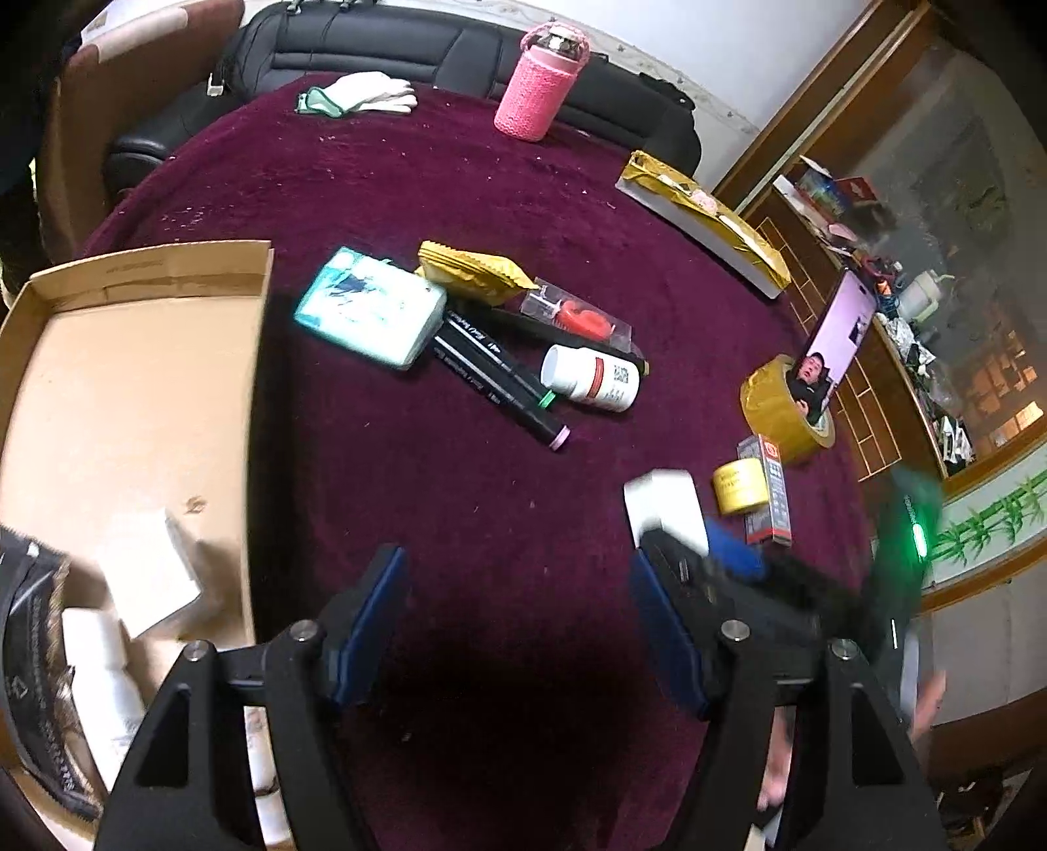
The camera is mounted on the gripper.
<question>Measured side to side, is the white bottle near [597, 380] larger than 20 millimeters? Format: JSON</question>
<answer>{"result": true}</answer>
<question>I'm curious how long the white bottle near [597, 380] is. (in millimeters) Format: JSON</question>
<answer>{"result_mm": 62}</answer>
